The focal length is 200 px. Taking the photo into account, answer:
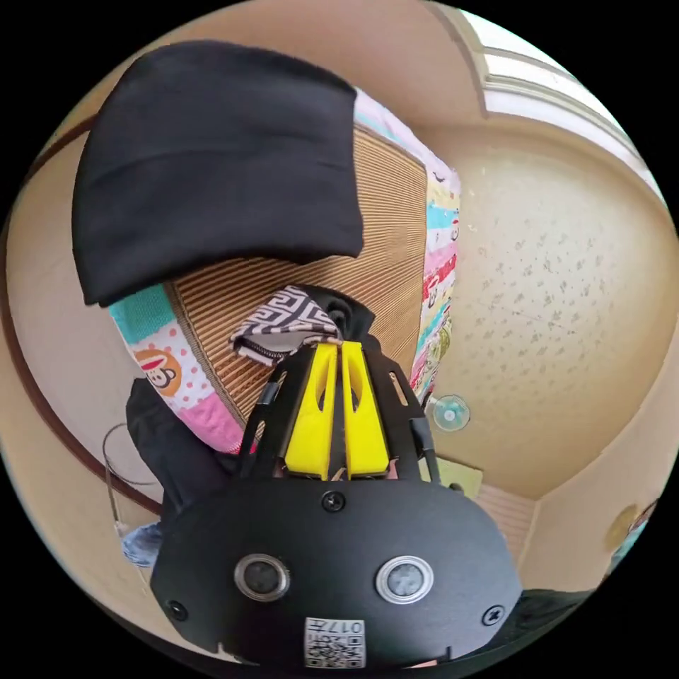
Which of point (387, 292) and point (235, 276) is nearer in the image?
point (235, 276)

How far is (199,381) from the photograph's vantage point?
227 millimetres

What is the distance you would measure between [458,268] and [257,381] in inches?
58.50

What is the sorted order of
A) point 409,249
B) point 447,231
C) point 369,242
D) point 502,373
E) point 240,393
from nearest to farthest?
point 240,393
point 369,242
point 409,249
point 447,231
point 502,373

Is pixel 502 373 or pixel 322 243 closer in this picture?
pixel 322 243

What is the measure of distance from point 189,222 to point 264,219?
0.226 ft

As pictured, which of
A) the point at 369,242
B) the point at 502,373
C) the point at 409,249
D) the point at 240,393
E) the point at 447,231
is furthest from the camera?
the point at 502,373

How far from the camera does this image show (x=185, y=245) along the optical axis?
0.390 ft

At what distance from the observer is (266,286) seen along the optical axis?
0.27 metres

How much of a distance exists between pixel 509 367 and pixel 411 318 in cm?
128.8

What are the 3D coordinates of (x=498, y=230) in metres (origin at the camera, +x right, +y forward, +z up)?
(1.014, 0.916, 0.753)

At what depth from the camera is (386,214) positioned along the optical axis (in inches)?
17.63

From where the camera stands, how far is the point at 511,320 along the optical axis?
3.819 ft

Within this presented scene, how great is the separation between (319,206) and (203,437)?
1.243ft

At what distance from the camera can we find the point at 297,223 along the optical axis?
7.19 inches

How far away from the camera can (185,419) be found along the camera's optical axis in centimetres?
23.3

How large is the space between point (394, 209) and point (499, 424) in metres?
2.29

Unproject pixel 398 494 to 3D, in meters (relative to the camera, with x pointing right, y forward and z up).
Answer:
(0.016, 0.048, -0.044)

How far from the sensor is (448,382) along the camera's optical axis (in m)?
1.81

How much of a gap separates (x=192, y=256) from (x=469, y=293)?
160.7cm

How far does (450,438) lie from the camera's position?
2.20m

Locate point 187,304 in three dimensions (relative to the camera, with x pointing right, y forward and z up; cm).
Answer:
(-18.1, 18.8, 4.9)

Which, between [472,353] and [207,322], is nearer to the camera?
[207,322]
